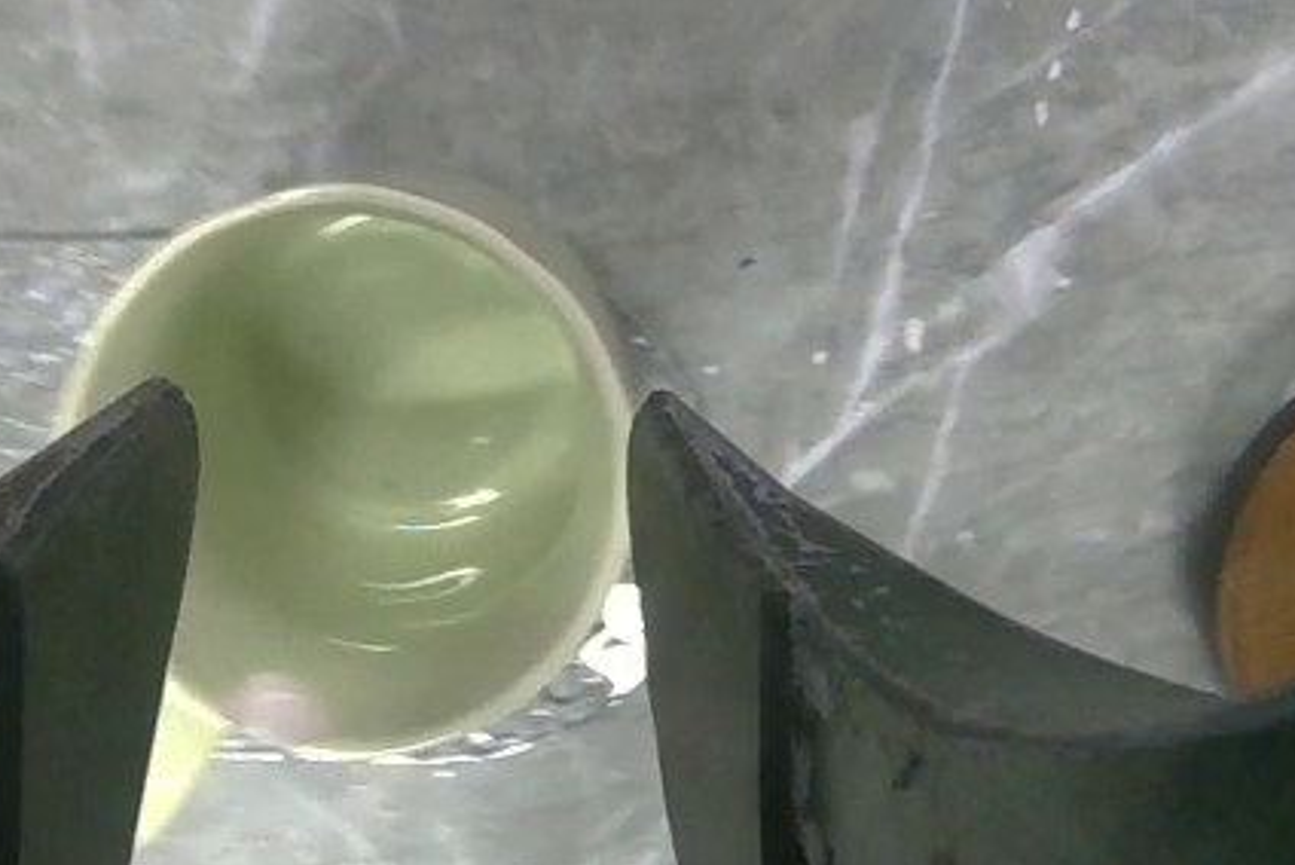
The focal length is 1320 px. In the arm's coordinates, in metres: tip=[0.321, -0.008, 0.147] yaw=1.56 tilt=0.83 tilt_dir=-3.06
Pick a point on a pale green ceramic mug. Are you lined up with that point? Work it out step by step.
Pale green ceramic mug: pixel (371, 319)
Where the gripper would land if lowered vertically: (488, 308)
Offset right in the picture ≈ -0.022 m
Offset up in the picture ≈ -0.002 m
Picture right, in the arm's axes = (cos(yaw), sin(yaw)) = (cos(1.56), sin(1.56)) = (0.011, 1.000)
Picture up, in the arm's axes = (-sin(yaw), cos(yaw)) = (-1.000, 0.011)
Move = offset right * picture right + offset up * picture up = -0.022 * (0.011, 1.000) + (-0.002) * (-1.000, 0.011) = (0.002, -0.022) m
Target = tip + move = (0.321, -0.008) + (0.002, -0.022) = (0.323, -0.030) m
Distance to move = sqrt(0.002^2 + (-0.022)^2) = 0.022 m
Lined up (within 0.02 m)? 0.022 >= 0.02, so no
